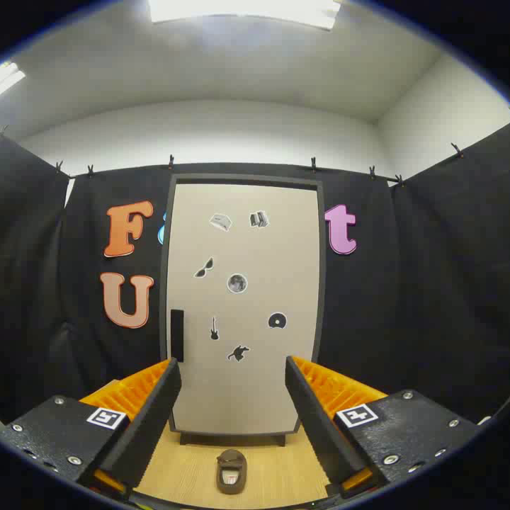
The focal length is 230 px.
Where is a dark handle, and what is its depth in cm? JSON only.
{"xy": [177, 333], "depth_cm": 48.3}
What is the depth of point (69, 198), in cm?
116.9
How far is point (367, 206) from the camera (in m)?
1.09
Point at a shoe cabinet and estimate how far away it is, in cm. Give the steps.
Location: (243, 304)
Edge pixels: (166, 305), (322, 311)
Span in the image = √((322 − 166)² + (311 − 305)²) = 156 px
Physical span ≈ 36.3 cm
Distance = focal length × physical span / span in the image = 230 × 36.3 / 156 = 53.5 cm
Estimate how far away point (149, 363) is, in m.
1.06
